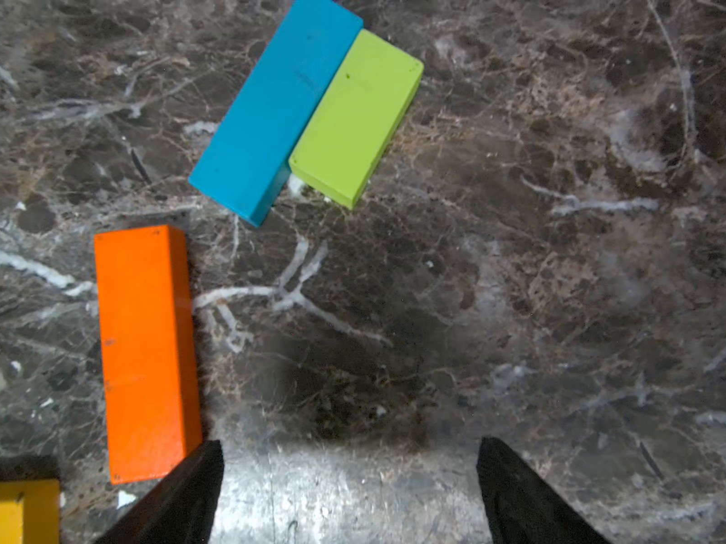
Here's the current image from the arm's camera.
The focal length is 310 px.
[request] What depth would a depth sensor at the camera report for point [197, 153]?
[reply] About 5.3 inches.
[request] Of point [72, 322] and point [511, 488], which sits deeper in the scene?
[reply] Point [72, 322].
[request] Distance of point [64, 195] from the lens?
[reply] About 5.0 inches.
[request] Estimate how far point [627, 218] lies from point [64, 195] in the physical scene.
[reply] About 9.8 inches.
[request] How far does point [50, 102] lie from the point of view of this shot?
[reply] About 5.1 inches.
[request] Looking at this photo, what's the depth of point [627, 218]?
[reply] About 5.6 inches.
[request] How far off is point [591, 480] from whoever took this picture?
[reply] About 5.2 inches.
